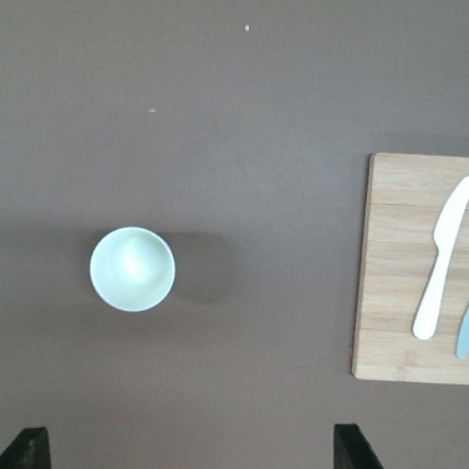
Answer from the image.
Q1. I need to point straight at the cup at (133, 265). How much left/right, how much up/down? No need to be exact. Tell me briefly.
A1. About 7cm left and 2cm up.

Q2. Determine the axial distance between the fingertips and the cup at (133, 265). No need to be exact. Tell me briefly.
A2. About 32cm, forward only.

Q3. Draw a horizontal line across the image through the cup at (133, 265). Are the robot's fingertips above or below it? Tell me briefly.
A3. In the image, the robot's fingertips are below the cup at (133, 265).

